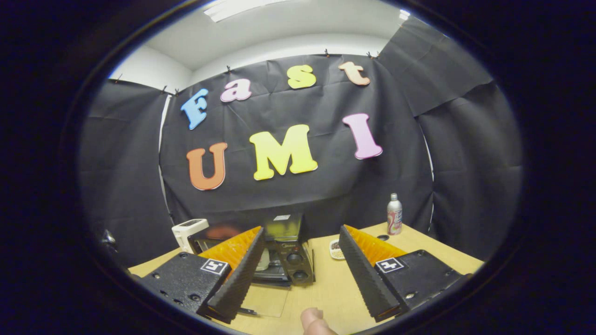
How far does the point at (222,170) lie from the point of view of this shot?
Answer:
781 mm
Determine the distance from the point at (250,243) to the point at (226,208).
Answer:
777 mm
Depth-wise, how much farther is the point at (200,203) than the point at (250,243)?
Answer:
642 mm
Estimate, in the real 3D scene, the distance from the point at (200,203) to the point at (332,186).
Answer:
779 mm
